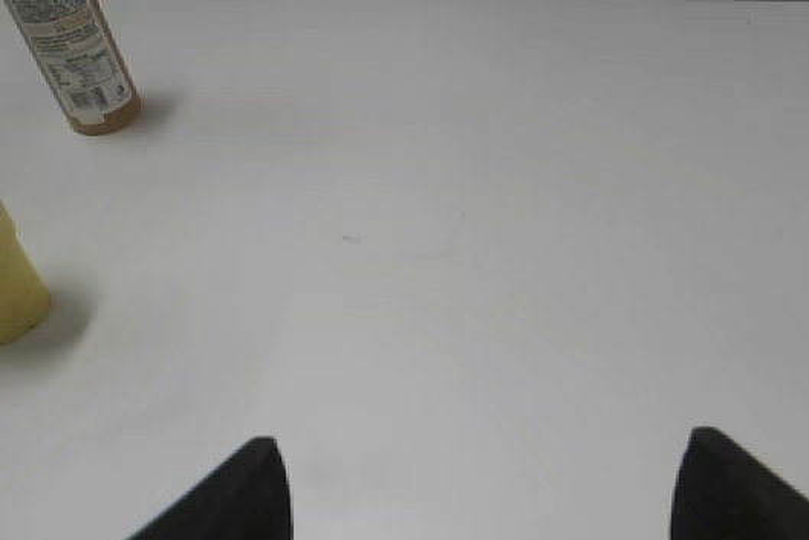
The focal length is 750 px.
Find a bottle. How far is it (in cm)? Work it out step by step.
Position in the image: (69, 39)
Endpoints: (45, 73), (112, 39)
Size in the image = sqrt((112 - 45)**2 + (73 - 39)**2) = 75 px
Real size ~ 4.6 cm
Depth = focal length * real size / size in the image = 750 * 4.6 / 75 = 46.0 cm
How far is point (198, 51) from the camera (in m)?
0.575
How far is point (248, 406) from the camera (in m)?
0.383
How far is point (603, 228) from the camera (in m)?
0.452
